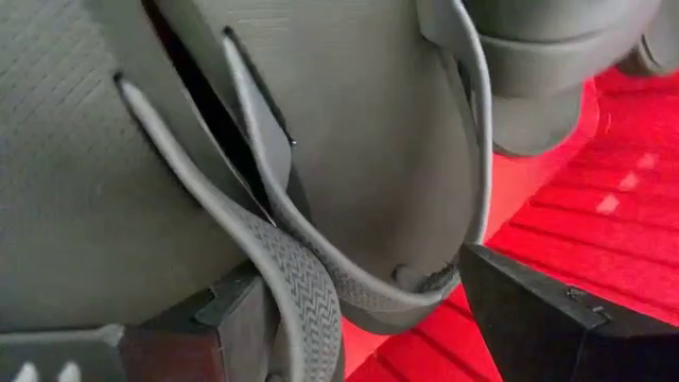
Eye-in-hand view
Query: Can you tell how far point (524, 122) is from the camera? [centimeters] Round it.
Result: From where the picture was taken, point (524, 122) is about 20 cm away.
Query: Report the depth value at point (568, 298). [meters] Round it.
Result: In this image, the depth of point (568, 298) is roughly 0.07 m.
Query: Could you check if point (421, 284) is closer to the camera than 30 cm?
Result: yes
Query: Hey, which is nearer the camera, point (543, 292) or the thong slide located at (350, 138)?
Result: Between point (543, 292) and the thong slide located at (350, 138), the one more in the foreground is point (543, 292).
